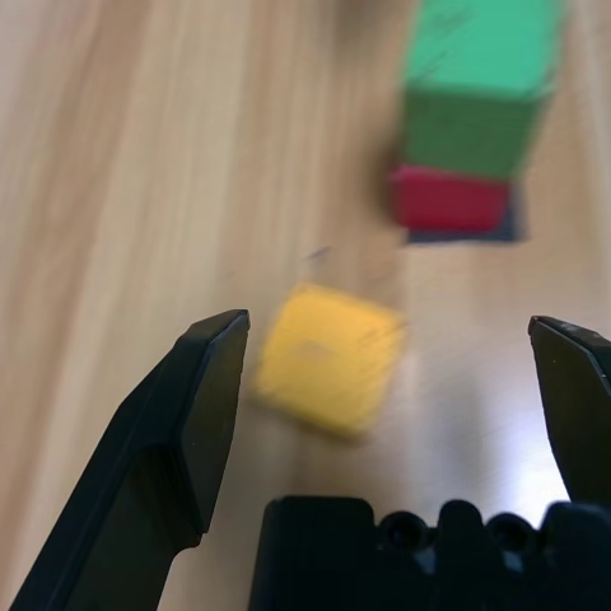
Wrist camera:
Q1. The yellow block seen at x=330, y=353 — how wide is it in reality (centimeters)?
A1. roughly 3.9 centimeters

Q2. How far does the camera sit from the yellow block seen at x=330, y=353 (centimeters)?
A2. roughly 15.1 centimeters

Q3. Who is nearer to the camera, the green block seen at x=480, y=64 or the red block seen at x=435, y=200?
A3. the green block

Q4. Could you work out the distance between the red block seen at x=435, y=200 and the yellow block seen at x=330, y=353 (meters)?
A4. roughly 0.073 meters

